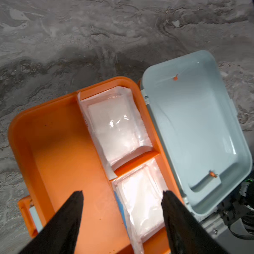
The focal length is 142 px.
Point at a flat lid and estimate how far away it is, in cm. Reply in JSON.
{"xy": [194, 131], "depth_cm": 24.5}
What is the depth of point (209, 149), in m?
0.254
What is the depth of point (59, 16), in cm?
29.7
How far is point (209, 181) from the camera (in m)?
0.239
